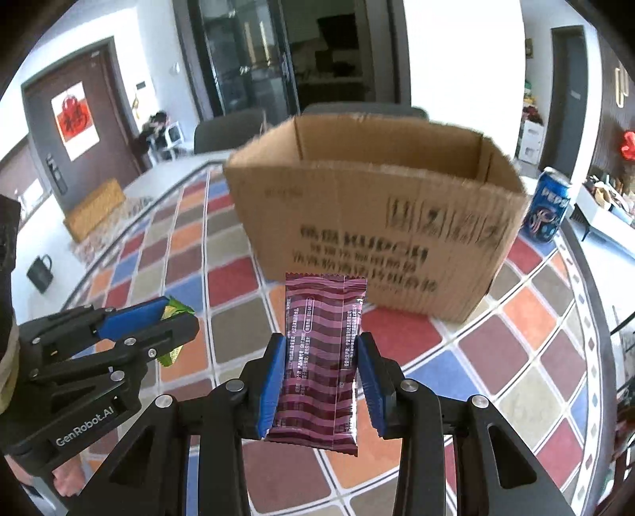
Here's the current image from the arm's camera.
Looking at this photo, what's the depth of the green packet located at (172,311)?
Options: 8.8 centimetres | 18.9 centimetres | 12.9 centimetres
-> 12.9 centimetres
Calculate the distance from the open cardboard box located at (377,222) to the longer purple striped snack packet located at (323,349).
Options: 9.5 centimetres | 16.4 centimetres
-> 9.5 centimetres
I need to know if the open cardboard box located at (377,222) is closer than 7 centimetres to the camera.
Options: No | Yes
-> No
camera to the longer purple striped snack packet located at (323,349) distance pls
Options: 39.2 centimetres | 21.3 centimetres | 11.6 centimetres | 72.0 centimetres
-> 11.6 centimetres
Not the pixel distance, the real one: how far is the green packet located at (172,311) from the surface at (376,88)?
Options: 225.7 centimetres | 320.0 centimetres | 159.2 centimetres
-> 159.2 centimetres
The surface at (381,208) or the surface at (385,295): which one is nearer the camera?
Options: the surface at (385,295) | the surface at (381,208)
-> the surface at (381,208)
